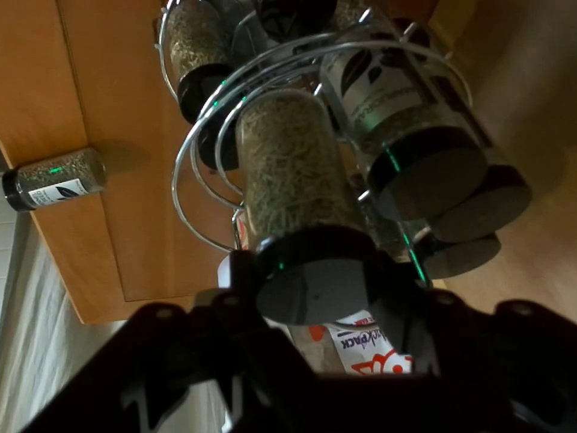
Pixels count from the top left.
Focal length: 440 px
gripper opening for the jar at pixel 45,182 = 44 mm.
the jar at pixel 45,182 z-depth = 430 mm.
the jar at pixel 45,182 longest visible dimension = 98 mm.
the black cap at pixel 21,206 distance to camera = 443 mm.
